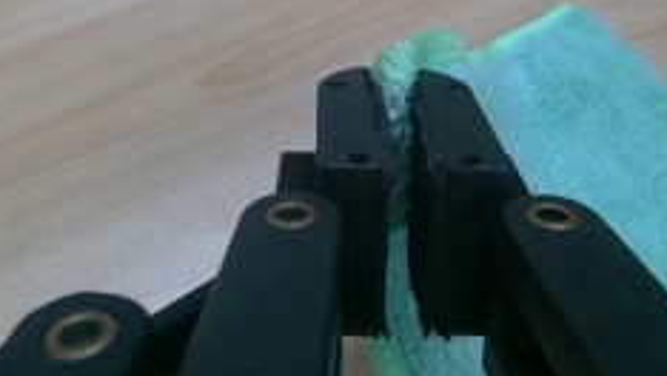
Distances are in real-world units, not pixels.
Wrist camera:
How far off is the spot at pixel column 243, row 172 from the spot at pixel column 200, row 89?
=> 0.04 meters
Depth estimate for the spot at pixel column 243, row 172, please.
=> 0.23 meters
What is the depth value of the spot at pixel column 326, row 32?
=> 0.26 meters
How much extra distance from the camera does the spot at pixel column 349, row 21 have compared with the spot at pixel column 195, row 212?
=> 0.04 meters
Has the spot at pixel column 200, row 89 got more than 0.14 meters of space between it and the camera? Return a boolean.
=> true
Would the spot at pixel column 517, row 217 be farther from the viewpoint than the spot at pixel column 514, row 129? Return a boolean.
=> false
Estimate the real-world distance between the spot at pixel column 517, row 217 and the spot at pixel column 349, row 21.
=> 0.20 meters
